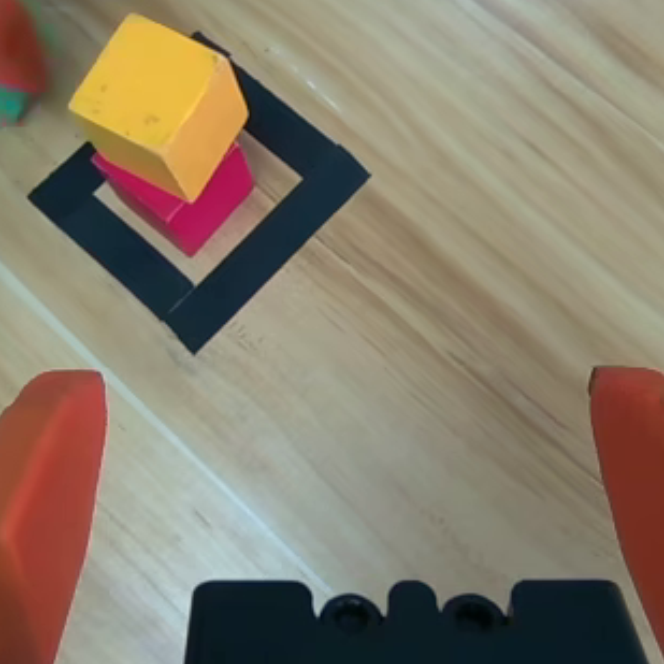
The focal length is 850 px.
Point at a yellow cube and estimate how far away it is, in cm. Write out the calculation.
Pixel: (160, 106)
Endpoints: (93, 68), (231, 144)
Span in pixels = √((231 - 93)² + (144 - 68)²) = 158 px
Actual span ≈ 5.2 cm
Depth = focal length × actual span / span in pixels = 850 × 5.2 / 158 = 28.0 cm
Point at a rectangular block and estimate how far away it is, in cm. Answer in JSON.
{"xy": [190, 224], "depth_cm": 32.5}
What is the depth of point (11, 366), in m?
0.339
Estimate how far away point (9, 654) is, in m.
0.106
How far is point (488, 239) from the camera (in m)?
0.334
